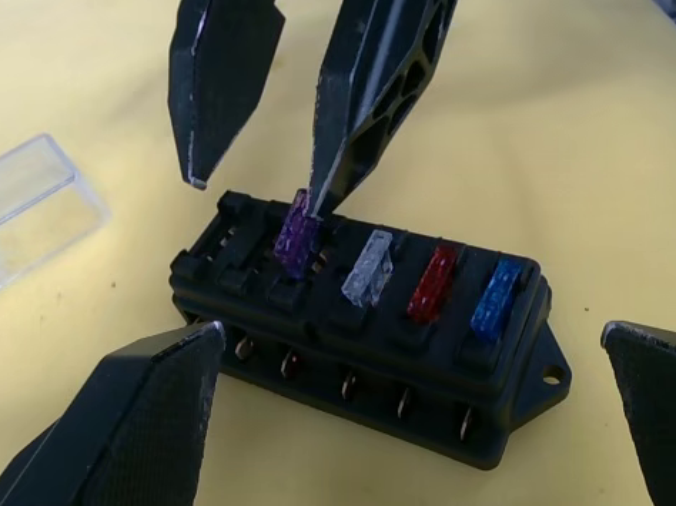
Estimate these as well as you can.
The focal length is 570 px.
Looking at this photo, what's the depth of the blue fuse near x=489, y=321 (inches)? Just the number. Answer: 4.9
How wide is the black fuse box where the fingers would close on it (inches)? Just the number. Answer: 2.0
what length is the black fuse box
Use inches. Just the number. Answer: 4.1
